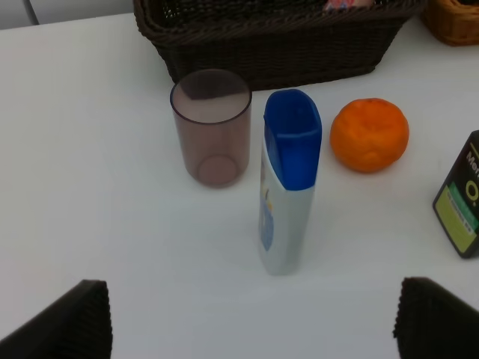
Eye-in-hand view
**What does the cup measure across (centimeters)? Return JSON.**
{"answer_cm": 6.3}

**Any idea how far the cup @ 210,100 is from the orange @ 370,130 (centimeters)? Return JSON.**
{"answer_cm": 15.1}

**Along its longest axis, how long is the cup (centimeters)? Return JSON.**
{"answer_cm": 10.9}

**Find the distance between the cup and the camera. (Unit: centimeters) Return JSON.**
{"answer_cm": 42.5}

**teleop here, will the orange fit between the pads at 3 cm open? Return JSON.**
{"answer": false}

